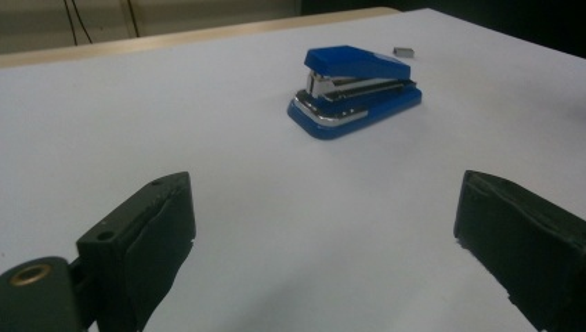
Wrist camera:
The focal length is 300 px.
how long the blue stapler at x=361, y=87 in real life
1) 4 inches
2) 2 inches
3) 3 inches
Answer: 1) 4 inches
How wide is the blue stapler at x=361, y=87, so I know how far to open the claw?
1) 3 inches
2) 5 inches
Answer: 1) 3 inches
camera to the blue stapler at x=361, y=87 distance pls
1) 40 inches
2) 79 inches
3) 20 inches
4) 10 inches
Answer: 4) 10 inches
